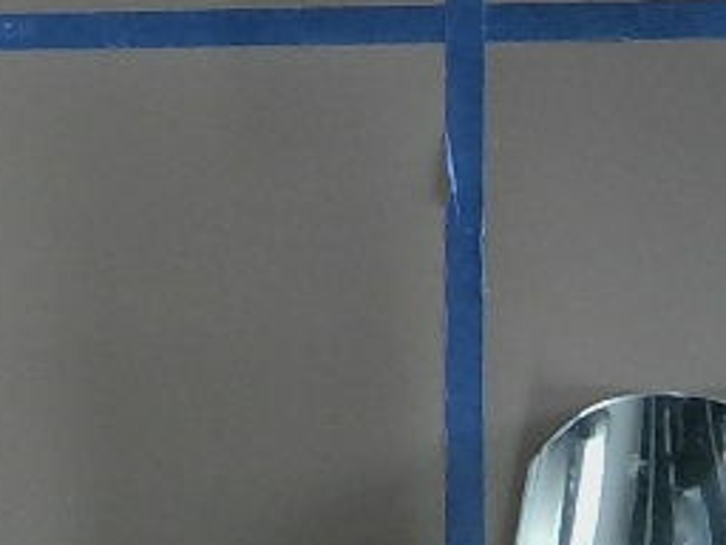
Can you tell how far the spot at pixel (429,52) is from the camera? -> 33.3 cm
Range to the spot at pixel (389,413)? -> 34.0 cm
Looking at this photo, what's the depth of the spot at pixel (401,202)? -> 33.6 cm
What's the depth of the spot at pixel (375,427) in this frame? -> 34.1 cm
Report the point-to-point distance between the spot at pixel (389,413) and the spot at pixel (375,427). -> 0.5 cm
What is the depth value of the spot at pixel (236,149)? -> 34.1 cm
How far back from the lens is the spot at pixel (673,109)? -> 32.5 cm
